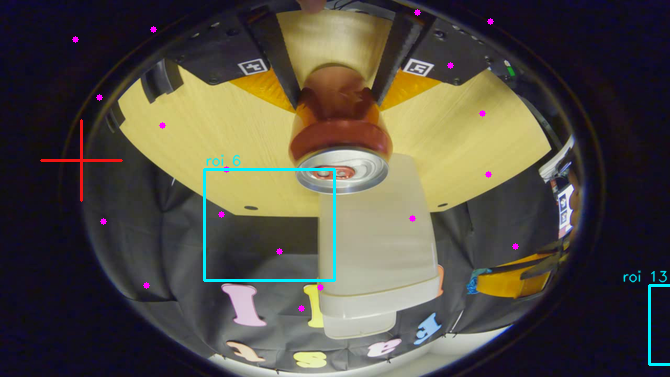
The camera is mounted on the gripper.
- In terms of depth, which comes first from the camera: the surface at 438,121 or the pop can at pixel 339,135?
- The pop can at pixel 339,135, I think.
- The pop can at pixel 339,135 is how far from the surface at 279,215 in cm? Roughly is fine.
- ~70 cm
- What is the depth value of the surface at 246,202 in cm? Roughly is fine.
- About 53 cm from the camera.
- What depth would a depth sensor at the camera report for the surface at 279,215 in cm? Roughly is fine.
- It's 71 cm away.
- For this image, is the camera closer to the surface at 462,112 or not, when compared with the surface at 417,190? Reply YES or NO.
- YES
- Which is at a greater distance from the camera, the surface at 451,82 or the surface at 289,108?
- the surface at 289,108
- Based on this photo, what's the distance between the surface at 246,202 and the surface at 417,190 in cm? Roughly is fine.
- Just about 53 cm.
